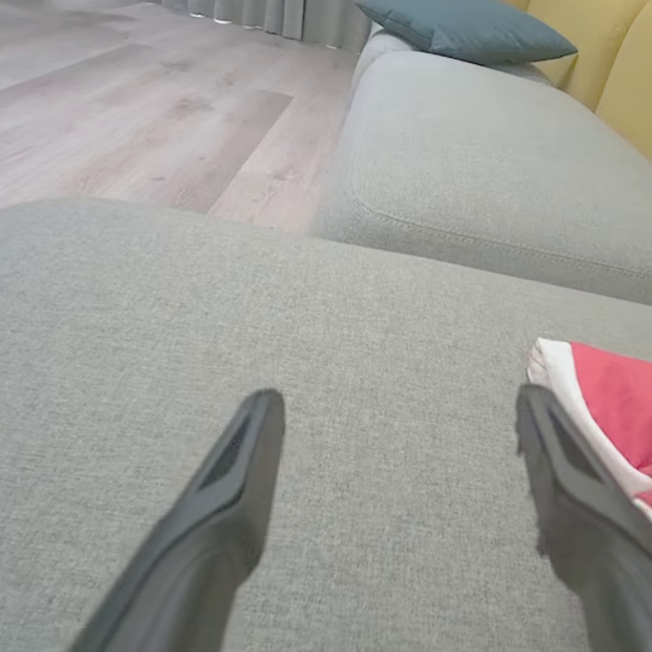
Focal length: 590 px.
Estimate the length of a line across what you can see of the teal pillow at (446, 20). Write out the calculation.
True size ≈ 64.7 cm
Endpoints: (360, 0), (574, 52)
Apparent size = √((574 - 360)² + (52 - 0)²) = 220 px
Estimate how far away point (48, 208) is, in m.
0.414
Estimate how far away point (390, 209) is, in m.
0.626
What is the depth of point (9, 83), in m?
1.683
